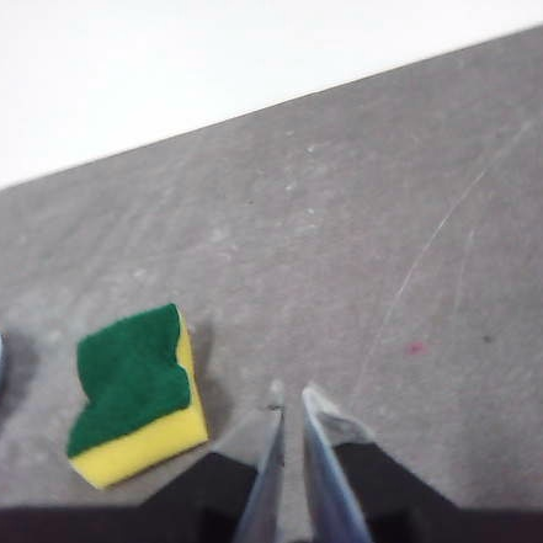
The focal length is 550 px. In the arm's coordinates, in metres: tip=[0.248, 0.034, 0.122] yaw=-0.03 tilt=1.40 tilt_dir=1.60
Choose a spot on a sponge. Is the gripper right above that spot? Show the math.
Sponge: at (138, 381)
Spot straight below the gripper: below the image
Error right in the image ~ -0.113 m
Error up in the image ~ 0.133 m
Image right, in the arm's axes = (cos(yaw), sin(yaw)) = (cos(-0.03), sin(-0.03)) = (1.000, -0.030)
Image up, in the arm's axes = (-sin(yaw), cos(yaw)) = (0.030, 1.000)
Move = error right * image right + error up * image up = -0.113 * (1.000, -0.030) + 0.133 * (0.030, 1.000) = (-0.109, 0.136) m
Target = tip + move = (0.248, 0.034) + (-0.109, 0.136) = (0.139, 0.170) m
Distance to move = sqrt((-0.109)**2 + 0.136**2) = 0.174 m
Lined up (within 0.02 m)? 0.174 >= 0.02, so no
